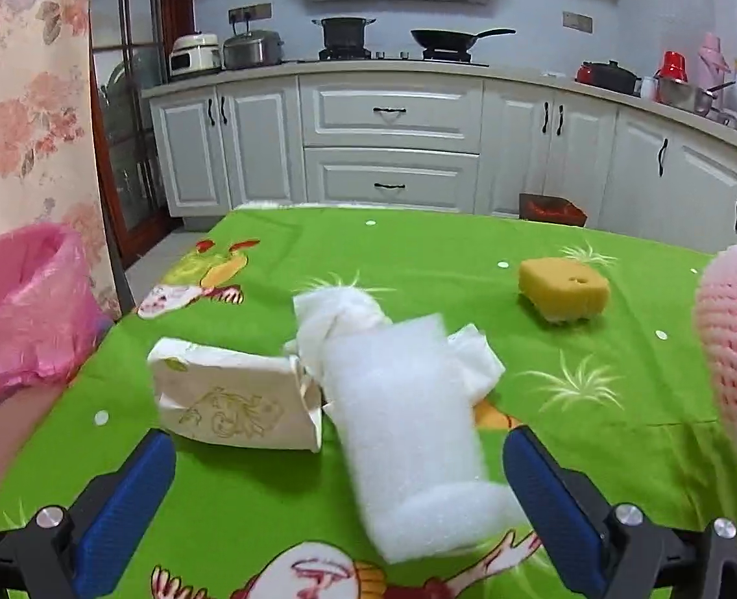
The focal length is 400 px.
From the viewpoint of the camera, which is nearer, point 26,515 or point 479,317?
point 26,515

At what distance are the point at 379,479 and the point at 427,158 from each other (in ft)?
5.224

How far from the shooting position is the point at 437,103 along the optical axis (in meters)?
1.444

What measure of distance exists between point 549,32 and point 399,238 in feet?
6.629

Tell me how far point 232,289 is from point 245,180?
5.178ft

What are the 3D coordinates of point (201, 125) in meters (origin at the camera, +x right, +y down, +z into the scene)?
(-0.746, -0.807, 1.596)

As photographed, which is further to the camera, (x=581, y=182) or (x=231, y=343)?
(x=581, y=182)

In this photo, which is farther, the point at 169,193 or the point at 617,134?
the point at 169,193

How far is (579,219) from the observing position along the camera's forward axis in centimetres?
139.6

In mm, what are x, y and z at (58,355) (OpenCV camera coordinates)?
(-217, 37, 217)

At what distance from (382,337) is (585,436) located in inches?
5.20

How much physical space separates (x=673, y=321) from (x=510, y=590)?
282 mm

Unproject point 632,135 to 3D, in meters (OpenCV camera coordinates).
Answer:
(1.028, -0.639, 1.205)

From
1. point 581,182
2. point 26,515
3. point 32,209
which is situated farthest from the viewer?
point 581,182

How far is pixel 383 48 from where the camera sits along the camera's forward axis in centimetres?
178.1

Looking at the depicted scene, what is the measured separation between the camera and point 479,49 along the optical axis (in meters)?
1.713

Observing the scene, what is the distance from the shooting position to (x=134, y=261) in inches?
68.48

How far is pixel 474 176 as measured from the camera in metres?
1.580

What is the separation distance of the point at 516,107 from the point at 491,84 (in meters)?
0.132

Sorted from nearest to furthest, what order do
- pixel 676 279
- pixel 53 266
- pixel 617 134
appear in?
pixel 53 266 < pixel 676 279 < pixel 617 134

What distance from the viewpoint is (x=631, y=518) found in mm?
62

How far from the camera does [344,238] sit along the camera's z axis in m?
0.395

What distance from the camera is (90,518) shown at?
6.0 centimetres
